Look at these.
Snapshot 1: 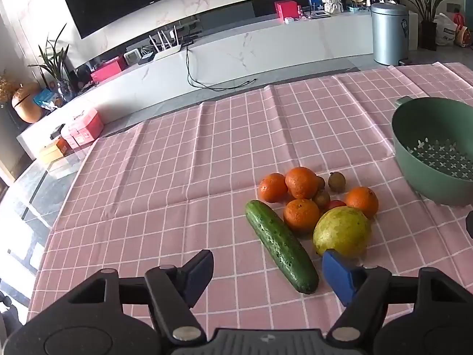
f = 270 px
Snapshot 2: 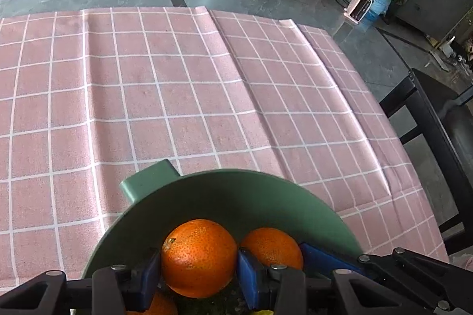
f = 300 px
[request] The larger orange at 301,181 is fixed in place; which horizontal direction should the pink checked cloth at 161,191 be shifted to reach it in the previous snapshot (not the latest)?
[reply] right
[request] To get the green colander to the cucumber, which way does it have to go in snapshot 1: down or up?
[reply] down
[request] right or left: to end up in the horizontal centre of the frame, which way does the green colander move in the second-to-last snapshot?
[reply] left
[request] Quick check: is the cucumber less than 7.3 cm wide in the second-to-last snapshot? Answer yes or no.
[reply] yes
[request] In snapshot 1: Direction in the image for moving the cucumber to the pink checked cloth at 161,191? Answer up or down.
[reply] up
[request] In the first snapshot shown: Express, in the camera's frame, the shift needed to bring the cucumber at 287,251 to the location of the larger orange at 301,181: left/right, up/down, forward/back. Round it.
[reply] 2 cm right, then 8 cm up, then 5 cm forward
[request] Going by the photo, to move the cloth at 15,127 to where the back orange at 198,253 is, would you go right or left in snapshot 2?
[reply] right
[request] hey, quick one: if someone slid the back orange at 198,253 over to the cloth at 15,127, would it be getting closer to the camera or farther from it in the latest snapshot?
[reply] farther
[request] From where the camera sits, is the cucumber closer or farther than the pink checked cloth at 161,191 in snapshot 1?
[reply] closer
